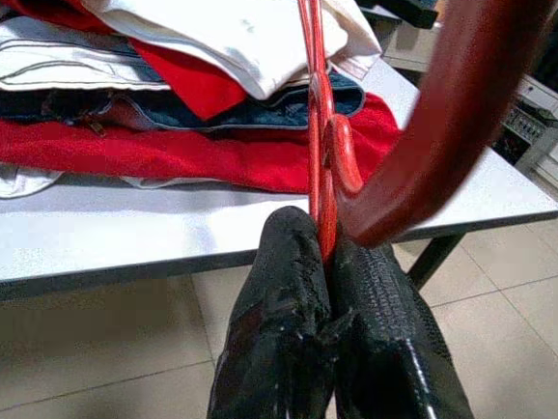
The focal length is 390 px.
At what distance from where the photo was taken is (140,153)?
248 millimetres

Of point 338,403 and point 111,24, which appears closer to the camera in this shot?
point 338,403

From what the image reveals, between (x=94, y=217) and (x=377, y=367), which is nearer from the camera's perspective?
(x=377, y=367)

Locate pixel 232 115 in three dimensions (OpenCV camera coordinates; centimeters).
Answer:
(-3.5, -7.0, 29.3)

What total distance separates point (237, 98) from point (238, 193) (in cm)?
6.7

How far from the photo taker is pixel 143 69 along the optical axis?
0.965 feet

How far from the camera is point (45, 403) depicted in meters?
0.803

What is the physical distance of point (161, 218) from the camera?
250mm

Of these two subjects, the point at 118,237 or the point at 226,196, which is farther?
the point at 226,196

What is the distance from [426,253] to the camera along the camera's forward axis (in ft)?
1.718

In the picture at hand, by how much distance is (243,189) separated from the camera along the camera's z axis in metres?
0.292

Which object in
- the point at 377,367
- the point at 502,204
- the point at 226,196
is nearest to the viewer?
the point at 377,367

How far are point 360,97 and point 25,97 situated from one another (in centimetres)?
24.3

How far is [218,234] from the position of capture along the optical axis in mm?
254

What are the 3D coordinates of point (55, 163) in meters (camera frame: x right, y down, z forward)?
(-0.129, -0.027, 0.230)

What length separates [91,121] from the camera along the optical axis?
26.2 cm

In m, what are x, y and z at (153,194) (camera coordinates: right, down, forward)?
(-0.084, -0.010, 0.263)

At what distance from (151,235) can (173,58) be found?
122 mm

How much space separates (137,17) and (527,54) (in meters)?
0.264

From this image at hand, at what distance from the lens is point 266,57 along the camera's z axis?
0.263 meters

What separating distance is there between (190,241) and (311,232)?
0.179 metres

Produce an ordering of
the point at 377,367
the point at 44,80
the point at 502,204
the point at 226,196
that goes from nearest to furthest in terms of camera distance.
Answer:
the point at 377,367, the point at 44,80, the point at 226,196, the point at 502,204

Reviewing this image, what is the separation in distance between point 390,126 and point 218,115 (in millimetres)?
183
